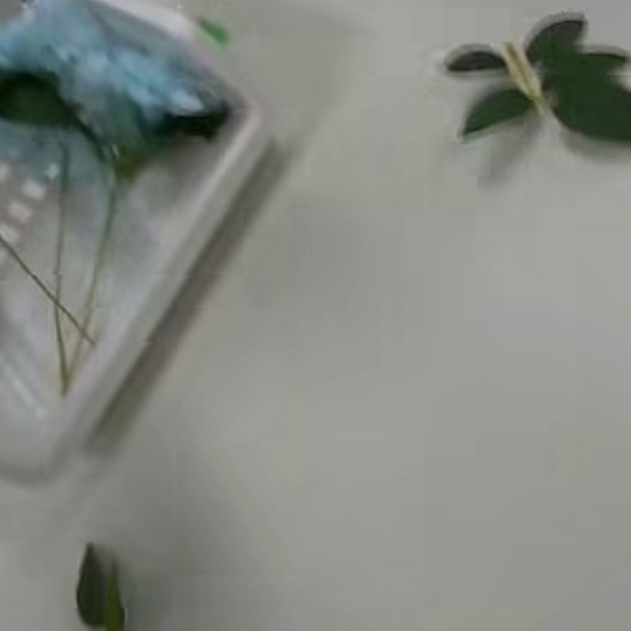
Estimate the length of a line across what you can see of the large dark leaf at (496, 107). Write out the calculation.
True span ~ 4.0 cm
Edge pixels: (468, 117), (527, 98)
Span in pixels = sqrt((527 - 468)**2 + (117 - 98)**2) = 62 px
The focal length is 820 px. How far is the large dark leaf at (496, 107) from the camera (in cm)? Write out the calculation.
Depth = focal length * true span / span in pixels = 820 * 4.0 / 62 = 52.9 cm
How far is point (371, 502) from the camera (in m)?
0.507
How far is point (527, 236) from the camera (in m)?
0.505
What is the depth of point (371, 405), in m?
0.530
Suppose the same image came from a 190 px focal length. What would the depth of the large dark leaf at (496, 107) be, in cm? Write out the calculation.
Depth = focal length * true span / span in pixels = 190 * 4.0 / 62 = 12.3 cm
